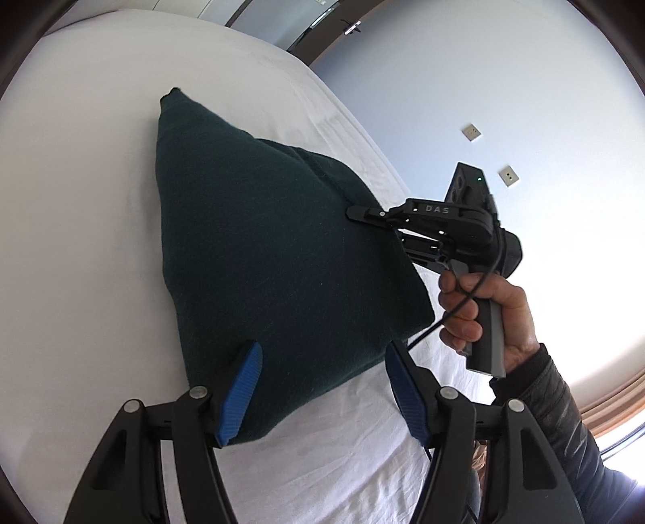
Operator: hey which is further back, the spot at (139, 227) or the spot at (437, 215)
Robot: the spot at (437, 215)
Operator: In three-dimensional space, how far apart are the spot at (248, 239) and the spot at (350, 103)? A rough figure will do.
Robot: 68 in
Operator: So which is further, the spot at (248, 239) or the spot at (170, 338)?
Robot: the spot at (248, 239)
Operator: Next, the distance between the spot at (437, 215) and the spot at (170, 338). A rough figure will do.
Robot: 8 in
Operator: Please report the distance between the lens and the spot at (217, 173). A rough figure will do.
Robot: 6 in
